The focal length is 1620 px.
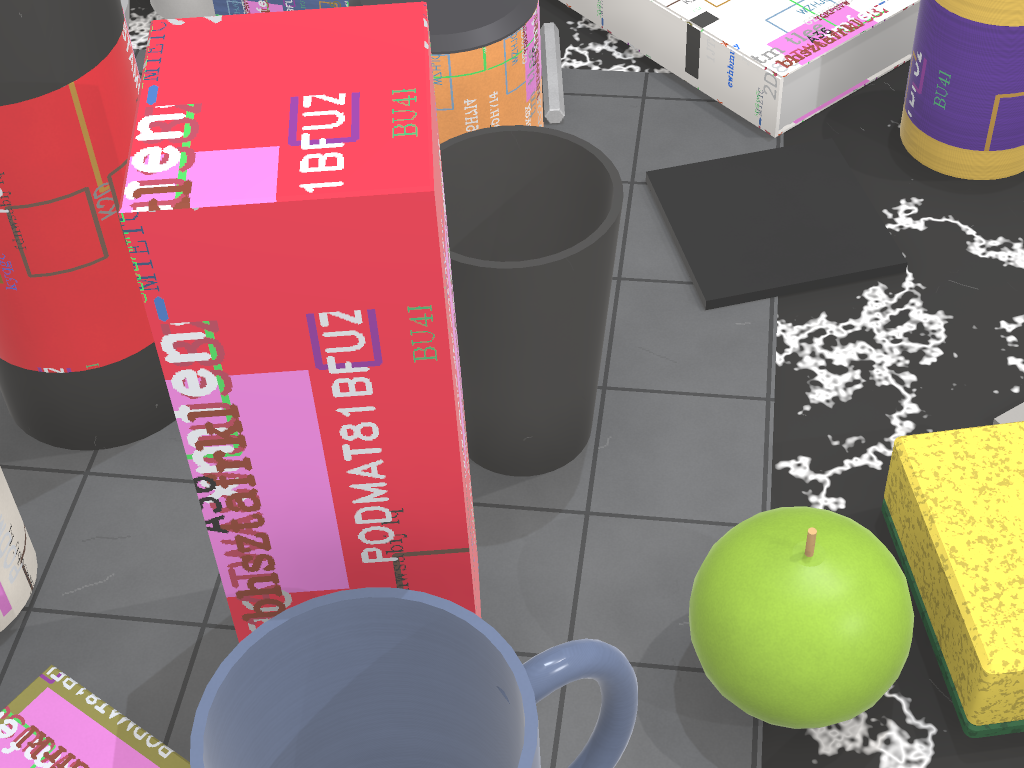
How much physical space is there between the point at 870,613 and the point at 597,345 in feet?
0.433

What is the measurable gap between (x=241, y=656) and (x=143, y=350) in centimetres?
19.8

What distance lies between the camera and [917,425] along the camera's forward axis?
57.4 centimetres

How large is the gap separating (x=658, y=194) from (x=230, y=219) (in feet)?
1.133

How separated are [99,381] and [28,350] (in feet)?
0.086

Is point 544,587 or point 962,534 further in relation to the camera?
point 544,587

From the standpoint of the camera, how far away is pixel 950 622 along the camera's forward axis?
0.486 metres

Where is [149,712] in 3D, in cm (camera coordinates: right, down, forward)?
(-11.3, 10.2, 50.4)

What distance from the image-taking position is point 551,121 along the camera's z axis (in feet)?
2.304

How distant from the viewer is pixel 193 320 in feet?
1.175

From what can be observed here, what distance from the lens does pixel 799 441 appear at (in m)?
0.571

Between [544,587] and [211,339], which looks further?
[544,587]

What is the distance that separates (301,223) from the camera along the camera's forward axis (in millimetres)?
340

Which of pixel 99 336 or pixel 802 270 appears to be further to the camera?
pixel 802 270

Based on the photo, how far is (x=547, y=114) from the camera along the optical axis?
70.0cm

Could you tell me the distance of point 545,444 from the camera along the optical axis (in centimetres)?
55.1

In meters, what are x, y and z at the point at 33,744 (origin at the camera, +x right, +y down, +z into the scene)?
(-0.137, 0.103, 0.465)
